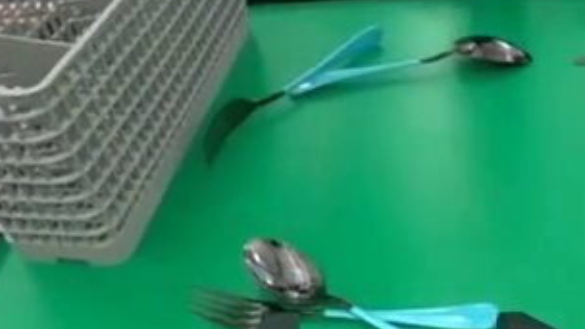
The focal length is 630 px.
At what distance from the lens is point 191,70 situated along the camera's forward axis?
0.49m

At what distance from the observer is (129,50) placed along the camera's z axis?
410 millimetres

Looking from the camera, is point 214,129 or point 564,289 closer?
point 564,289

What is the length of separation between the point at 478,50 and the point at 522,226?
0.595 feet

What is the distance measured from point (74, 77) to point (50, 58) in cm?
3.7

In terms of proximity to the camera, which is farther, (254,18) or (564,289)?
(254,18)

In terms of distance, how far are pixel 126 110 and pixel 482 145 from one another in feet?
0.79

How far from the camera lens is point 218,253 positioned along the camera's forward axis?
0.41 metres

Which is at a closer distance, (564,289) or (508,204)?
(564,289)

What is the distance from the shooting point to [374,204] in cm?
41.0

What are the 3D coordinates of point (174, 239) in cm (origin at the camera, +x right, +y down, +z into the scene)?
(-7.8, 5.1, 42.2)

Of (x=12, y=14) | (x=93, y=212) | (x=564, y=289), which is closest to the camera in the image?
(x=564, y=289)

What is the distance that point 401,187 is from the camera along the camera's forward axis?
419mm

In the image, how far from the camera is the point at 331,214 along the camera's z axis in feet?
1.35

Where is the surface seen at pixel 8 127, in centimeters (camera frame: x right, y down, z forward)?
(-14.9, -1.8, 34.9)

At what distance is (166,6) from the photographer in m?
0.46

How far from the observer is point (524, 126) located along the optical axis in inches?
17.39

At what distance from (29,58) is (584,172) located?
351 mm

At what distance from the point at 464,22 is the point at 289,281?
324 millimetres

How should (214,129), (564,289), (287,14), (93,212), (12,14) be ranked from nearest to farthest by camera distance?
(564,289)
(93,212)
(12,14)
(214,129)
(287,14)

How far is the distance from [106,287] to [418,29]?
34.6 cm

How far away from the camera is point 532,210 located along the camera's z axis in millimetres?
379

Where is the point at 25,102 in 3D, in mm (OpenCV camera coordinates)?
(-134, -30, 335)
